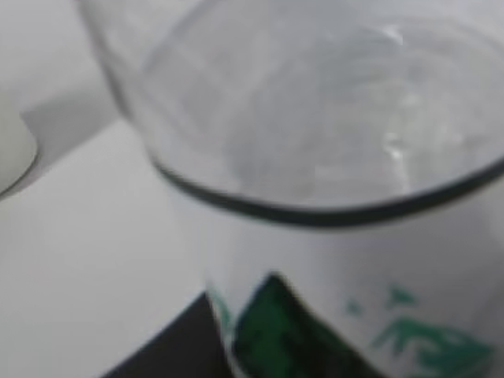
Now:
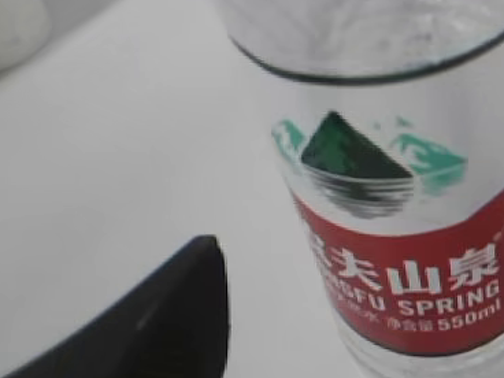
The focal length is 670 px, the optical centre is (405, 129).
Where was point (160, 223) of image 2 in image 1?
out of view
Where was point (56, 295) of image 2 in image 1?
out of view
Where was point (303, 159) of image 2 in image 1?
moved
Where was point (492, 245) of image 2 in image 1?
out of view
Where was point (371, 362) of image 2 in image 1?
out of view
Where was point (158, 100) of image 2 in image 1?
[127, 241]
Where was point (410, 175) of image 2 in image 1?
moved
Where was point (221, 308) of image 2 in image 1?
on the gripper
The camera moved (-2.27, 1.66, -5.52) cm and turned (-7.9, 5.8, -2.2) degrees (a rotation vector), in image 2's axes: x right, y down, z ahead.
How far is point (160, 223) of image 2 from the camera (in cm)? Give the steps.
Match in image 1: out of view, so can't triangulate
Depth ≈ 25.8 cm
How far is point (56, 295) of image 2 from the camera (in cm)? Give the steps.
Match in image 1: out of view, so can't triangulate
Depth ≈ 24.0 cm
